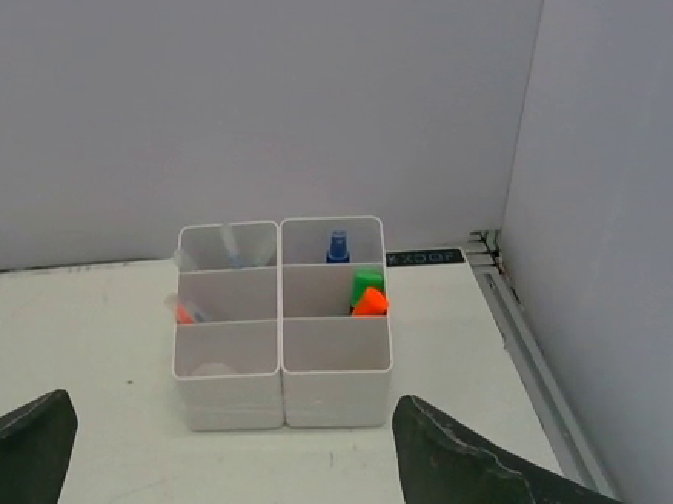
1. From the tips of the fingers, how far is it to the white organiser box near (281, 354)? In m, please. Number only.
0.367
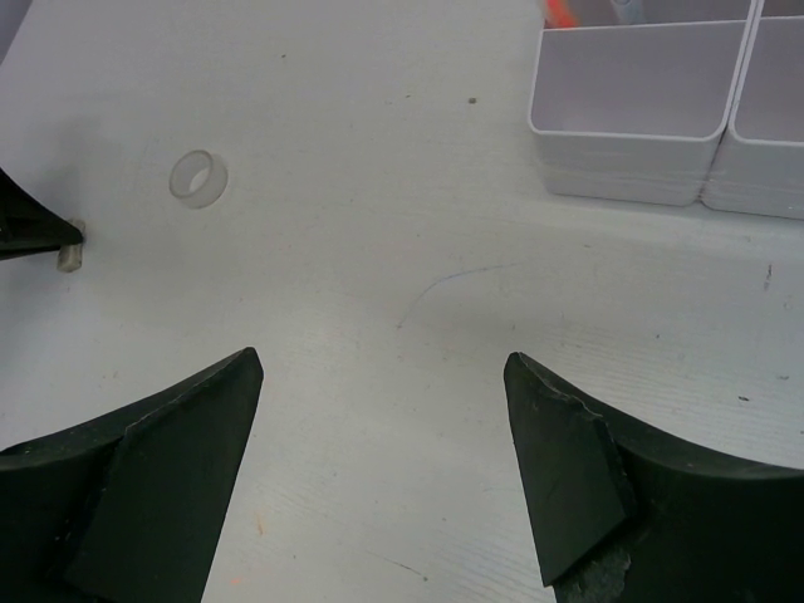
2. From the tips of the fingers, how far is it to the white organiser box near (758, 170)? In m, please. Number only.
0.219
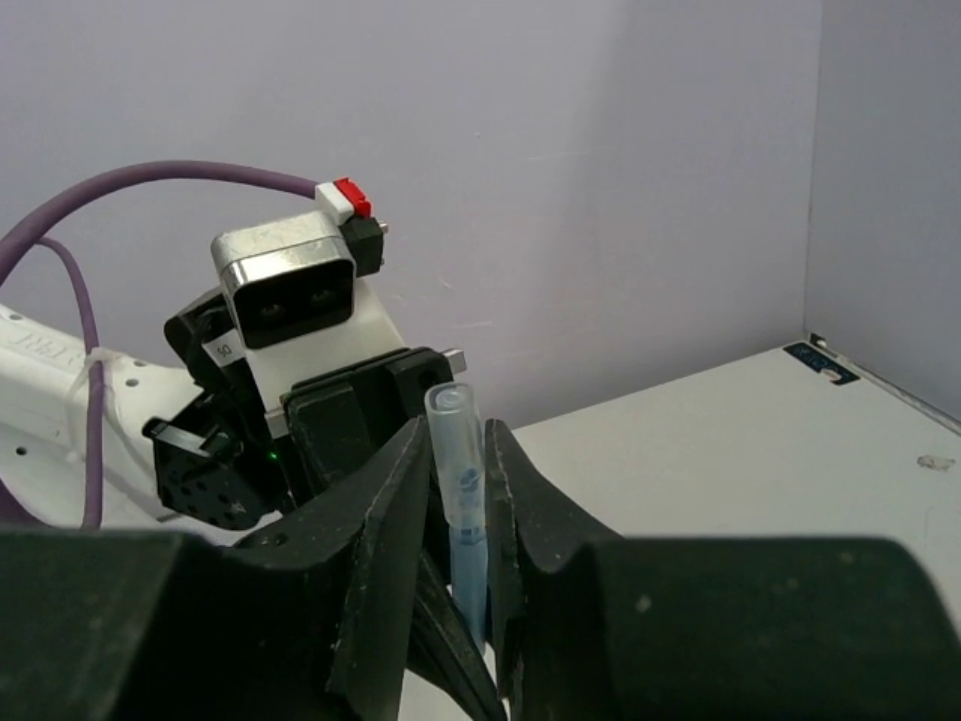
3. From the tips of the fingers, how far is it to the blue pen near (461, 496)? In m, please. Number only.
0.016
